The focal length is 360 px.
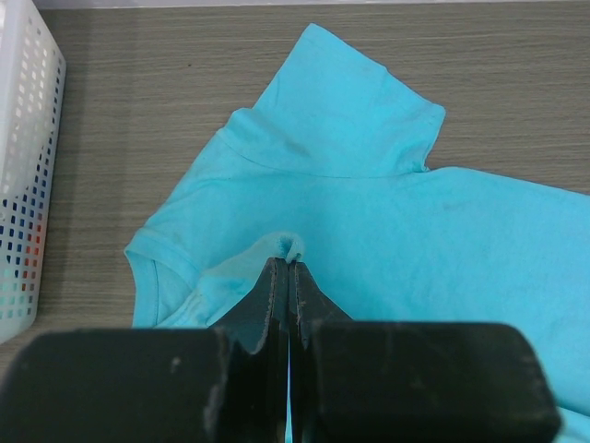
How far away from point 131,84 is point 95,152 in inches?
3.11

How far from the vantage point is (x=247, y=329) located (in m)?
0.076

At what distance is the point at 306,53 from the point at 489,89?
18.2 cm

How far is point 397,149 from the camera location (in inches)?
13.38

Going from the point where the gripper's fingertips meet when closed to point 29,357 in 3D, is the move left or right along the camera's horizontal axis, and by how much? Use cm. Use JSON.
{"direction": "left", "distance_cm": 2.1}

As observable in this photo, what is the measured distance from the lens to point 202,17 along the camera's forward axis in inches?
14.83

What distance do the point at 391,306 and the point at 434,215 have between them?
9.2 cm

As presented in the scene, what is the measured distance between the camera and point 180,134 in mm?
355

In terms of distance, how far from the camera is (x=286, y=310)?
9.2 centimetres

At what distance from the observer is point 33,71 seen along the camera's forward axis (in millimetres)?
299

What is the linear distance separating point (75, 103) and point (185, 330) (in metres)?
0.417

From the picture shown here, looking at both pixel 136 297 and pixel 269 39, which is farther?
pixel 269 39

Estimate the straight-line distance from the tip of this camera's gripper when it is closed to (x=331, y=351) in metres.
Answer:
0.116

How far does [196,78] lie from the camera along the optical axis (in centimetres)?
36.5

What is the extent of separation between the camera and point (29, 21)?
0.941 feet

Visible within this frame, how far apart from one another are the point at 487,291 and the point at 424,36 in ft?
0.836

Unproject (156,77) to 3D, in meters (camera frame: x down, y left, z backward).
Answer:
(-0.149, 0.142, -0.367)

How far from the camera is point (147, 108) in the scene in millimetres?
361

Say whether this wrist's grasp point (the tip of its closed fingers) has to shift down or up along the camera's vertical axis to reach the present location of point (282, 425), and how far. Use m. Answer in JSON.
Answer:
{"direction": "down", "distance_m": 0.031}

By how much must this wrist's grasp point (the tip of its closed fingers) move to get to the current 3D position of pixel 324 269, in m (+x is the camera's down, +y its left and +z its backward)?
(0.023, -0.029, -0.174)

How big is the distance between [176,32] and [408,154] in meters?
0.270

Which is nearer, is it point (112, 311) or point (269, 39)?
point (112, 311)

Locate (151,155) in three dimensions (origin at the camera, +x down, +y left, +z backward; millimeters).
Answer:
(-66, 141, -352)

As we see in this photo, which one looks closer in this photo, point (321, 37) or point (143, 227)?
point (143, 227)

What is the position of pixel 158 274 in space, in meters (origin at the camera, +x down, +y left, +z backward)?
(0.047, 0.126, -0.331)
